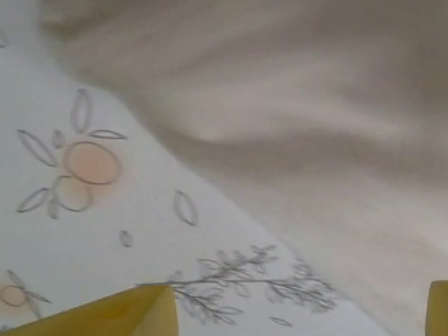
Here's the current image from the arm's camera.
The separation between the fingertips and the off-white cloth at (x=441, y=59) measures 2.3 in.
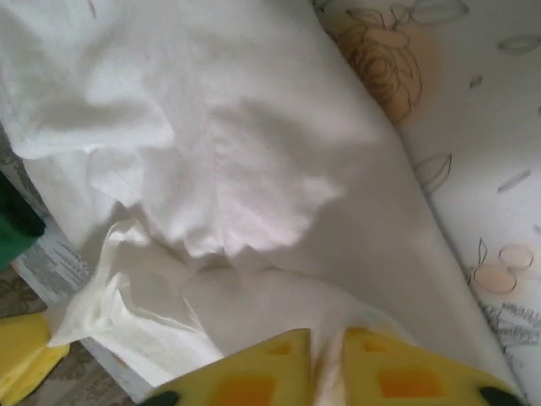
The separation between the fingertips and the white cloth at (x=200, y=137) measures 2.9 in.
